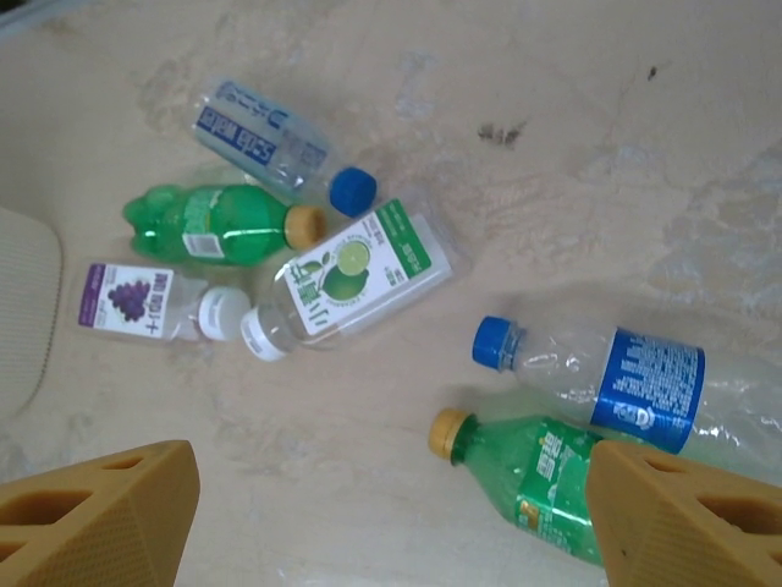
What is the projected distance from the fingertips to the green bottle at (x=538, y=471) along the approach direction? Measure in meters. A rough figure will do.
About 0.11 m along the axis.
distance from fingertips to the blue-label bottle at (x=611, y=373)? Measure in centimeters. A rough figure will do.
Around 18 cm, I'd say.
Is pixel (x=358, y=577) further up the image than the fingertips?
No.
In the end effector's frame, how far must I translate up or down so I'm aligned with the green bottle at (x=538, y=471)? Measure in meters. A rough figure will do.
For the arm to point straight at the green bottle at (x=538, y=471), its up/down shift in the gripper's own frame is 0.12 m down.
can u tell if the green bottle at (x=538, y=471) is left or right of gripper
Right, as far as I can tell.
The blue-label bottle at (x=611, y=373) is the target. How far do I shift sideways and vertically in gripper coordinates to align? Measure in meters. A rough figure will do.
The gripper should go 0.11 m to the right and 0.07 m down.
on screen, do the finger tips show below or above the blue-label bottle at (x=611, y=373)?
The finger tips appear below the blue-label bottle at (x=611, y=373) in the picture.
